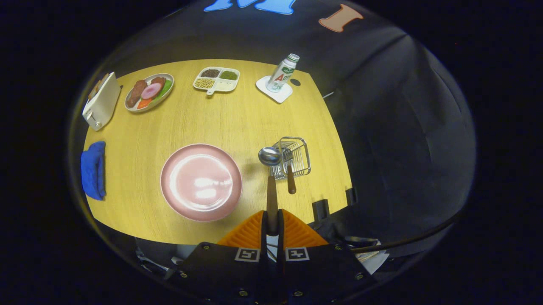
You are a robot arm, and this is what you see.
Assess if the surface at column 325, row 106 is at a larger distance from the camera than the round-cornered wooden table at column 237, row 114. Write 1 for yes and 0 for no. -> 1
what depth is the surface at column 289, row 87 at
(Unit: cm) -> Maybe 53.5 cm.
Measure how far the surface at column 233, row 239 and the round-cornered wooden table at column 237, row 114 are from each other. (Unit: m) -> Just about 0.399 m.
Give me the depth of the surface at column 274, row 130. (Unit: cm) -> It's about 43.8 cm away.
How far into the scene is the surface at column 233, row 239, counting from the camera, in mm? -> Its depth is about 78 mm.
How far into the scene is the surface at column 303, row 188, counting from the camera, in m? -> I'd estimate 0.410 m.
